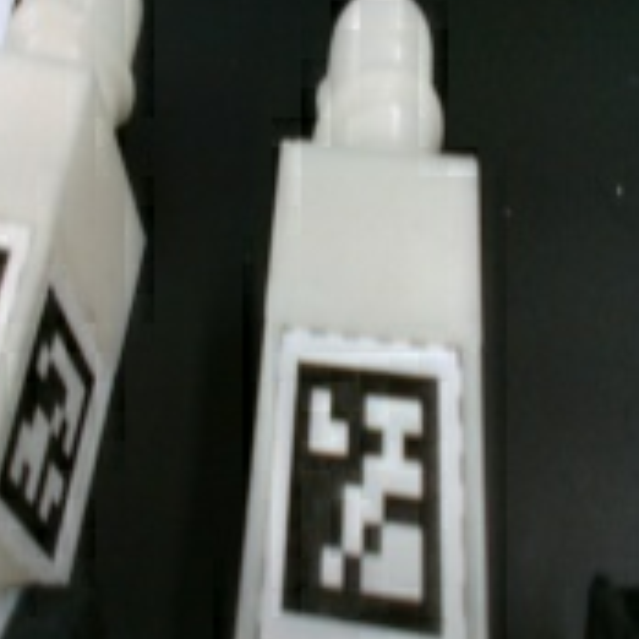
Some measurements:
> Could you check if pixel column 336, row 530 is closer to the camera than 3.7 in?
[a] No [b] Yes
b
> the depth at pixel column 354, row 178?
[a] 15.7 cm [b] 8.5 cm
b
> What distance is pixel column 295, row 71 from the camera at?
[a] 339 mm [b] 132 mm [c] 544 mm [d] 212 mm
b
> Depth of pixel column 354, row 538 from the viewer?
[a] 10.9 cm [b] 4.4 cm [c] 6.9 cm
c
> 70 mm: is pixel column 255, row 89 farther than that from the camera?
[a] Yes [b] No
a
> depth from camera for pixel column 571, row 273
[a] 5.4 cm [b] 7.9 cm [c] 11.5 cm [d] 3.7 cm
c
